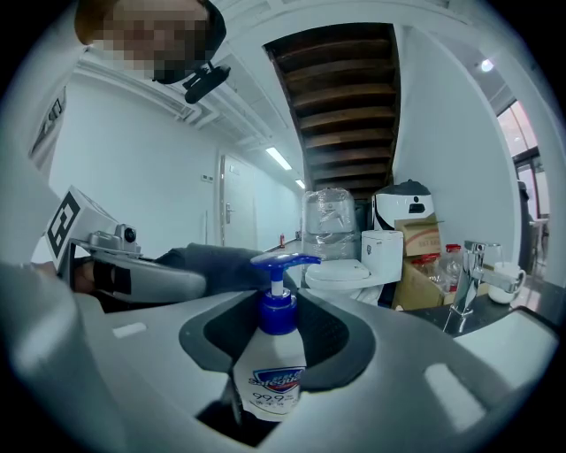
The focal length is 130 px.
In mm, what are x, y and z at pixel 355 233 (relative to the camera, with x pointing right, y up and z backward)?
(685, -83, -1142)

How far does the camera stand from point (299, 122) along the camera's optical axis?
1388 millimetres

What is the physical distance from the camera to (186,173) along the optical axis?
145.9cm

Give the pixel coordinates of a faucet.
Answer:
(470, 270)

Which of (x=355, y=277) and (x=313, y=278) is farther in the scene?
(x=313, y=278)

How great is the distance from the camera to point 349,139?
4.552ft

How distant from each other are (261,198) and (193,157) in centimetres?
172.0

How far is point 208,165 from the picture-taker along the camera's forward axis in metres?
1.77

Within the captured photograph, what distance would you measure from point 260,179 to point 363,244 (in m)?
2.67

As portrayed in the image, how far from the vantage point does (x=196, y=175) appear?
5.266ft

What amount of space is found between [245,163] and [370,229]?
8.020 ft

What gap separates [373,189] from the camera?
1.94 metres

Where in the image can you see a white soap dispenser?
(271, 377)

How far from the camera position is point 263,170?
10.417 feet

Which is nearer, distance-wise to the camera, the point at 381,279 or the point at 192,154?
the point at 381,279

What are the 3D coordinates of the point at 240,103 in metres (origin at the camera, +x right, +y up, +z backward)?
(-0.528, 1.525, -1.315)

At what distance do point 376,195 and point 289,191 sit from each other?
3662mm

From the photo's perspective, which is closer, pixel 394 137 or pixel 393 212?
pixel 393 212

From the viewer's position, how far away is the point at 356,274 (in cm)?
74.6
